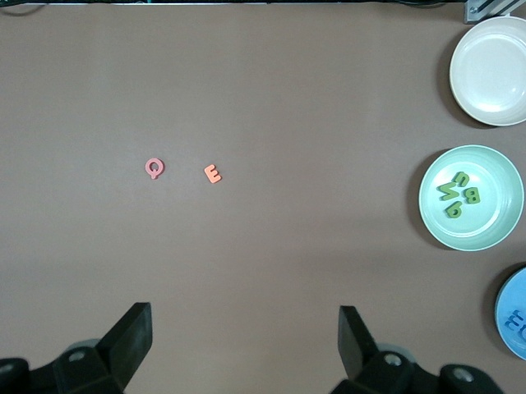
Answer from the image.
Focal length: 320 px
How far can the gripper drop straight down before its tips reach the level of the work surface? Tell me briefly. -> The tips are 0.447 metres up.
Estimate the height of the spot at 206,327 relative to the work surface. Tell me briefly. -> It's 0.000 metres up.
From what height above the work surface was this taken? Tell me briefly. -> The camera is at 0.610 metres.
